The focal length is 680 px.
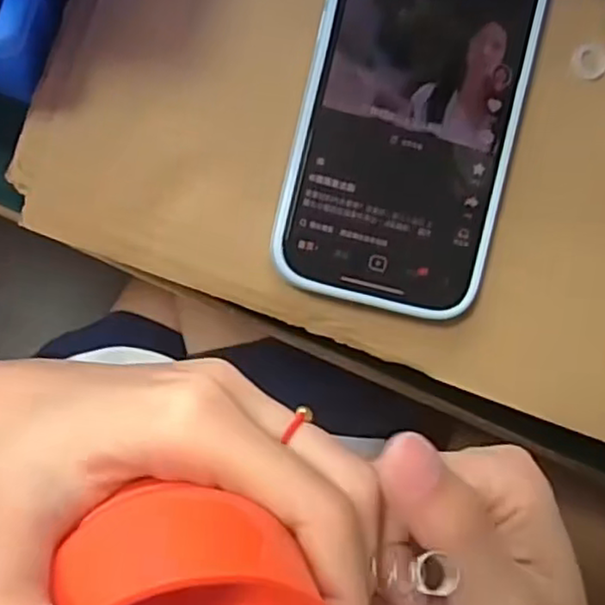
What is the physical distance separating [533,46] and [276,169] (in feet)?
0.329

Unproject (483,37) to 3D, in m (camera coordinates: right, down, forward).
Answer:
(0.063, -0.092, 0.244)

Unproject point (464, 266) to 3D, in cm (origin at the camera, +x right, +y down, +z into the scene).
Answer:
(5.7, -1.3, 24.4)

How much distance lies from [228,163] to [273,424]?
0.356 ft

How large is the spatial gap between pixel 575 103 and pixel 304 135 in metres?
0.108

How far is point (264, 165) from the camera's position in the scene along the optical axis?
23.9 centimetres

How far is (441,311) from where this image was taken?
24.3 cm

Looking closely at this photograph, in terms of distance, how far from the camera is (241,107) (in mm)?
238

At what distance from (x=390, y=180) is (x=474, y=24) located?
0.204 ft

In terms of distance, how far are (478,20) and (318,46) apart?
0.189 ft

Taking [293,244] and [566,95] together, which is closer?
[293,244]

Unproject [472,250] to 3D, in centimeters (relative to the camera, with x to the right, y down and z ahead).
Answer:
(6.0, -1.8, 24.5)

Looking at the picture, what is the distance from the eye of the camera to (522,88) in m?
0.246

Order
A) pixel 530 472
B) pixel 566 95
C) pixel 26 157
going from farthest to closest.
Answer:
pixel 566 95 > pixel 26 157 > pixel 530 472

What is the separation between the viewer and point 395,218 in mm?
240

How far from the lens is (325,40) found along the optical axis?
0.770 ft

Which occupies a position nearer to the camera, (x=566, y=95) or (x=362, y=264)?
(x=362, y=264)

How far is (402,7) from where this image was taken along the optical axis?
23.9 cm

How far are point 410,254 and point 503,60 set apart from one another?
7.6 centimetres

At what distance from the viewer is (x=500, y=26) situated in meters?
0.245

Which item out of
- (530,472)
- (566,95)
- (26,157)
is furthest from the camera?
(566,95)

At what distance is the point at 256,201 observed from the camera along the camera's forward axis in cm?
24.0

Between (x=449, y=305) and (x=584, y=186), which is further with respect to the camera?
(x=584, y=186)
